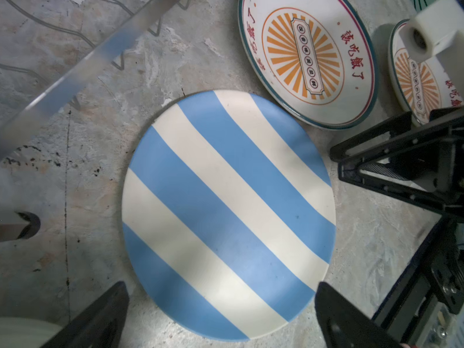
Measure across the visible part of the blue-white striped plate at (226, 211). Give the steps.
Physical span ≈ 20.5 cm
Edge pixels: (121, 217), (335, 213)
Apparent span = sqrt((335 - 121)^2 + (217 - 213)^2) = 214 px
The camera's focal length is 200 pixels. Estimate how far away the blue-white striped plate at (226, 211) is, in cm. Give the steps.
Depth = focal length * physical span / apparent span = 200 * 20.5 / 214 = 19.2 cm
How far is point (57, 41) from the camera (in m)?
0.15
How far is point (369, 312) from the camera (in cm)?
21.2
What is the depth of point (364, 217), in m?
0.23
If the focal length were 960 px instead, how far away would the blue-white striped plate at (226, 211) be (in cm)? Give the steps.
Depth = focal length * physical span / apparent span = 960 * 20.5 / 214 = 92.0 cm
